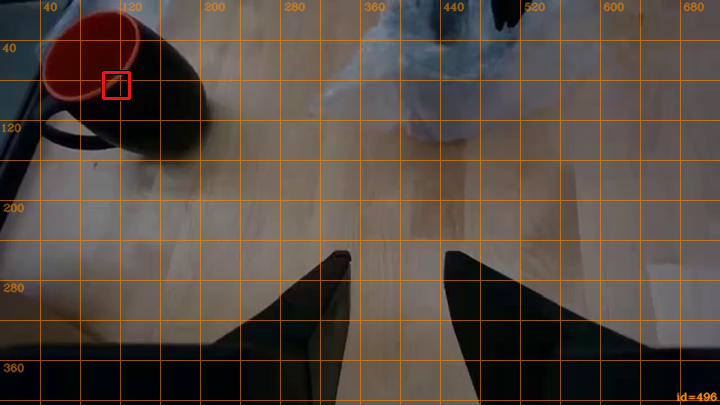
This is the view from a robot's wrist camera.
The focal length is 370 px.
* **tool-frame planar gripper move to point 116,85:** Left by 0.20 meters, up by 0.05 meters.
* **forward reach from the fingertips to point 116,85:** 0.19 meters.
